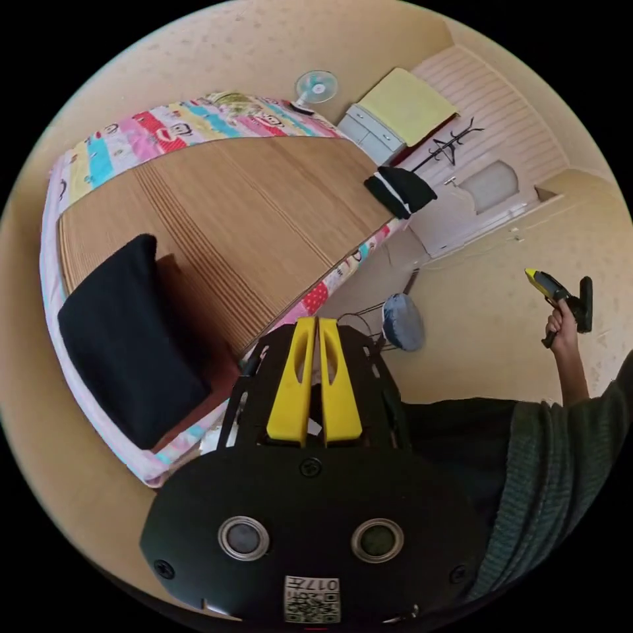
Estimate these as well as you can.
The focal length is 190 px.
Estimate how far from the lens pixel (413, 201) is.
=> 74.5 cm.
